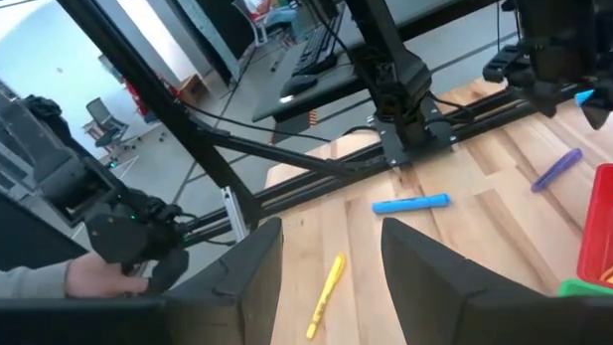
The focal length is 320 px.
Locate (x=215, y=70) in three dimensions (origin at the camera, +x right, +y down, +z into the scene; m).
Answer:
(-1.616, -1.806, 5.682)

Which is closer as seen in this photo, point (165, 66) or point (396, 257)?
point (396, 257)

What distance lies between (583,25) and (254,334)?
40.4 centimetres

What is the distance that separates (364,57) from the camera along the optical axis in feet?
1.732

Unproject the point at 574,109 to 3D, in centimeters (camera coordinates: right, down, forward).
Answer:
(42.1, -9.8, 50.5)

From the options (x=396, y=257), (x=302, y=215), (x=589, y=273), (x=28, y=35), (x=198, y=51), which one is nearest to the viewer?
(x=396, y=257)

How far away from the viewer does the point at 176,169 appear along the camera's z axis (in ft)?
12.461

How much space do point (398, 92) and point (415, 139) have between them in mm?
109

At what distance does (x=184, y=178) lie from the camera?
3.463 m

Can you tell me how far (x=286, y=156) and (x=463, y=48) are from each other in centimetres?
261.1

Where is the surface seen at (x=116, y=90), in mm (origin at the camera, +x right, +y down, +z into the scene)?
(-3057, -1312, 5139)

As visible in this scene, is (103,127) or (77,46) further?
(103,127)

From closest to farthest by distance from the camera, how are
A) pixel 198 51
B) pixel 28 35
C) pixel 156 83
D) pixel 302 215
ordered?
1. pixel 156 83
2. pixel 302 215
3. pixel 28 35
4. pixel 198 51

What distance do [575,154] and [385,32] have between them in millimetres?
313

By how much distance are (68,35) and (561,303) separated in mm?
6284

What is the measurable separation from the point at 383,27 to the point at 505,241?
33.6 cm

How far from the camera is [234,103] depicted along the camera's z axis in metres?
4.510

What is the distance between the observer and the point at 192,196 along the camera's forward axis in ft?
9.942

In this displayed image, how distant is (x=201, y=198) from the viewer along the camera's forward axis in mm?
2897

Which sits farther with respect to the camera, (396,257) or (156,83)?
(156,83)

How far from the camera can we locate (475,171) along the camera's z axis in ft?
1.673

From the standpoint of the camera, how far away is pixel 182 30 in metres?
5.506

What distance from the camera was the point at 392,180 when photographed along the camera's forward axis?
0.587 metres
